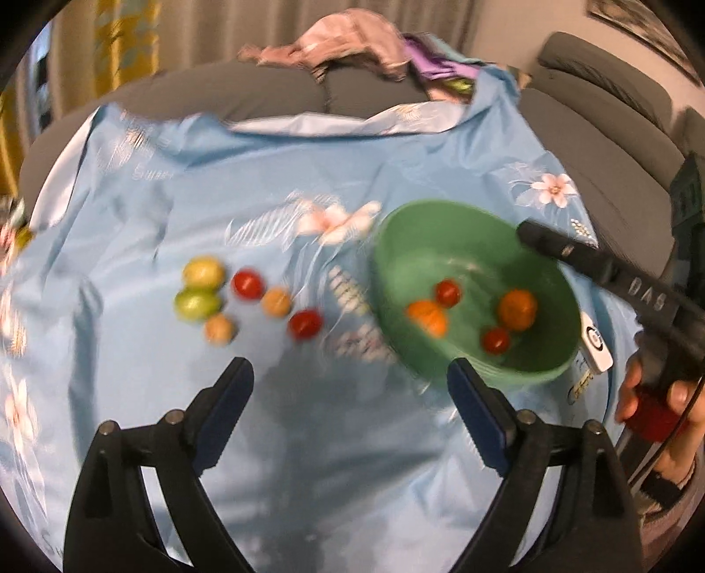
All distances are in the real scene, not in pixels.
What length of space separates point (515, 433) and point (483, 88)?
717 millimetres

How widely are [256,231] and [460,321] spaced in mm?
235

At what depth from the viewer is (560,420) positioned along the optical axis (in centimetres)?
17.7

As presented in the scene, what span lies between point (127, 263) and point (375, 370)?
275mm

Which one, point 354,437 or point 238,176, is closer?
point 354,437

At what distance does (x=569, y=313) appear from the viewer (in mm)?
197

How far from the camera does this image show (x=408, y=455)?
0.493 ft

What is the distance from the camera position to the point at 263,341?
0.725 ft

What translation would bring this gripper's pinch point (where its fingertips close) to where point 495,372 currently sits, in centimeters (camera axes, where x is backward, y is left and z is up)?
(-0.6, -8.3, -1.4)

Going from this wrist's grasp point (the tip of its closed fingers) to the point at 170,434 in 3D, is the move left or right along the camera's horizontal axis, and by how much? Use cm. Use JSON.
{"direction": "left", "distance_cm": 5.2}

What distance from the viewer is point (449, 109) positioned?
505 millimetres

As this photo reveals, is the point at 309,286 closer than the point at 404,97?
Yes

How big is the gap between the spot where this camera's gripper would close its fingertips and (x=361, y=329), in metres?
0.077

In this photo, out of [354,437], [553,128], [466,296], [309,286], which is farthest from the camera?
[553,128]

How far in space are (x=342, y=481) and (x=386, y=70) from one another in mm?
698

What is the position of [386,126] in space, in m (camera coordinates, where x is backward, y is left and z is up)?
(-0.501, -0.070, 0.346)

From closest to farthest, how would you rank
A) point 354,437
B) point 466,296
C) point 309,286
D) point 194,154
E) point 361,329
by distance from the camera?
point 354,437 → point 361,329 → point 309,286 → point 466,296 → point 194,154

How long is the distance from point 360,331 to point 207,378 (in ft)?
0.437

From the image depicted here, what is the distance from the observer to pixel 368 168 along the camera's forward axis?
0.440 m

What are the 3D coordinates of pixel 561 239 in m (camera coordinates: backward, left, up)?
(-0.122, -0.122, 0.029)

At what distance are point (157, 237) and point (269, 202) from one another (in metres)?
0.159

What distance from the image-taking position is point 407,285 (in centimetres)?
27.2

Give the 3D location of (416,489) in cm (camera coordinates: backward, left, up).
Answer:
(-13.6, -4.1, -13.0)

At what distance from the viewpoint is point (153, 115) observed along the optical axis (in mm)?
315

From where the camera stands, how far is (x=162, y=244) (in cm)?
23.6

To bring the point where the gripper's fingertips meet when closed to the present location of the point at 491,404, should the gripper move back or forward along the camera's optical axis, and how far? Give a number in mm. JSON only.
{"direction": "back", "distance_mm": 57}

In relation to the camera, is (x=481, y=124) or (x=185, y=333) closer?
(x=185, y=333)
